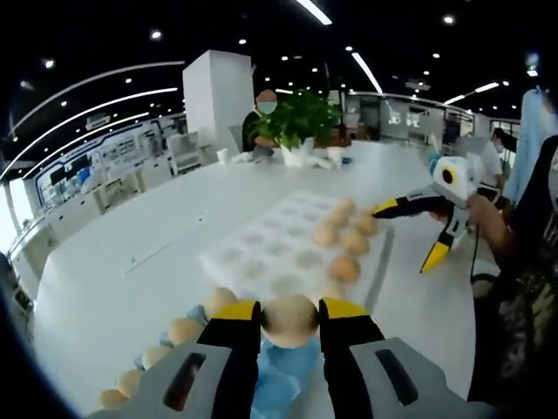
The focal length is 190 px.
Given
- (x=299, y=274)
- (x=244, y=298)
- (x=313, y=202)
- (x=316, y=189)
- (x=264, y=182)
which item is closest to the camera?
(x=244, y=298)

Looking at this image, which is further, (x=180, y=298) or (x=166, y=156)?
(x=166, y=156)

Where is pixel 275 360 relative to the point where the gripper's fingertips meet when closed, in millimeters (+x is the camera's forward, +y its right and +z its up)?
(5, -7, -81)

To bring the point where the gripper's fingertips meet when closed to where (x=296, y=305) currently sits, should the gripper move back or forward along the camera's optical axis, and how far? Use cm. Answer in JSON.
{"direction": "back", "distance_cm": 2.3}

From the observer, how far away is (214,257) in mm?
260

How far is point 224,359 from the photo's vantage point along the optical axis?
0.049m

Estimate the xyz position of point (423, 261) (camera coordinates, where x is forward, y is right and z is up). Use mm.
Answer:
(249, 239, -82)

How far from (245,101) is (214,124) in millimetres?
862

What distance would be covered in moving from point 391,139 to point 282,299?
6.453 meters

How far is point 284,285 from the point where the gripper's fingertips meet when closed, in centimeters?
9.1

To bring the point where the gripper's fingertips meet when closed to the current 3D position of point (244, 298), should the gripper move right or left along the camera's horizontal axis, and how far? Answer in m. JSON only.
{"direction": "left", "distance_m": 0.045}

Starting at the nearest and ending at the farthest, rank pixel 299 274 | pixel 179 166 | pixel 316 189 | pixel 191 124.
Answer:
pixel 299 274 < pixel 316 189 < pixel 179 166 < pixel 191 124

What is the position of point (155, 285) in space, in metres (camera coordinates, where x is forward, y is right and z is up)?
(0.244, -0.224, -0.122)

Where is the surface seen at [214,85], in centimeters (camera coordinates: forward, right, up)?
(242.9, -122.1, 220.1)

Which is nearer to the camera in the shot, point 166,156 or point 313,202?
point 313,202

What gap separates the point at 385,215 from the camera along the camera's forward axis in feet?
0.929

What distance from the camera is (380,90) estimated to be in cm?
445.0

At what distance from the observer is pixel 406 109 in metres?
4.267

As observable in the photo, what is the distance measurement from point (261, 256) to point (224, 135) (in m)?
3.187

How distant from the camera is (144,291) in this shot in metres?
0.227

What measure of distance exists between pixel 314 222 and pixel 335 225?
5.1cm

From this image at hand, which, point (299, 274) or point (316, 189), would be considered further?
point (316, 189)

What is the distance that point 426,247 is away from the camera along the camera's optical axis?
27.7cm

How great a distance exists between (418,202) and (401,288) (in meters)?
0.147

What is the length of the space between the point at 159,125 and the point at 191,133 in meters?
3.834

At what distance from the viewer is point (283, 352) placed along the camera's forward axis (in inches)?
5.45

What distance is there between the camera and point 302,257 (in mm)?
251
